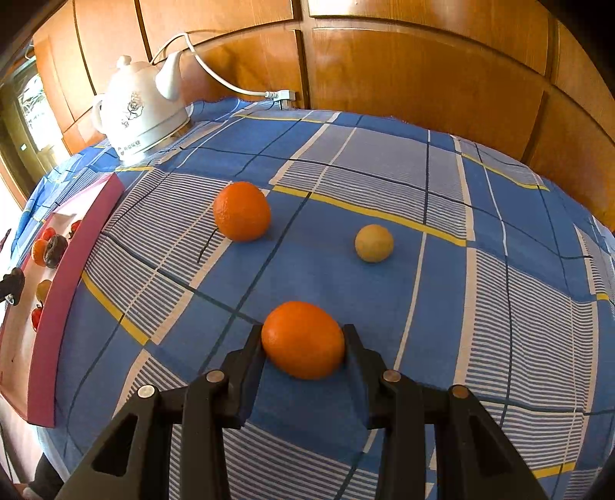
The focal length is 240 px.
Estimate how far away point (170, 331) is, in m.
0.13
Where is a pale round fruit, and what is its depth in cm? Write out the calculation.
Position in the image: (374, 242)
Endpoints: (374, 224), (374, 263)
Apparent size = 263 - 224 = 39 px
Real size ≈ 2.4 cm
Depth = focal length × real size / apparent size = 240 × 2.4 / 39 = 14.8 cm
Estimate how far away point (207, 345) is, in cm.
12.1
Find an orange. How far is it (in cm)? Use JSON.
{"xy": [303, 340], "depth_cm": 9.6}
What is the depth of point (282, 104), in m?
0.32
